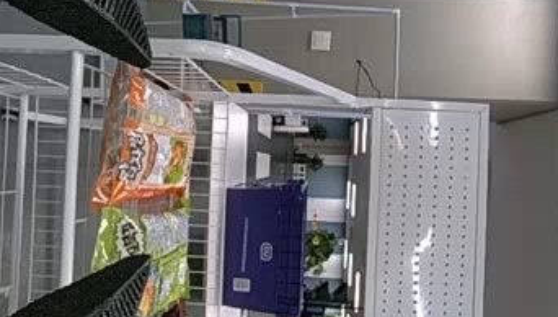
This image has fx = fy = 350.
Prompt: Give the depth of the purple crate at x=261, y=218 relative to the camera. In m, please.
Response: ~1.45 m

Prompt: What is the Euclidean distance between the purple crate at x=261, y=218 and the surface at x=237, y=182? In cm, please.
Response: ~23 cm

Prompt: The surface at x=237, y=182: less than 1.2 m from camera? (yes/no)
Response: No

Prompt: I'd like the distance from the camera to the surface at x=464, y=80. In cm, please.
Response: ~216 cm

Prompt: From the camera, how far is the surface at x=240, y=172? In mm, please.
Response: ~1636 mm

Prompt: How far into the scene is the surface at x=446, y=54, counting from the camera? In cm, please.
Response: ~218 cm

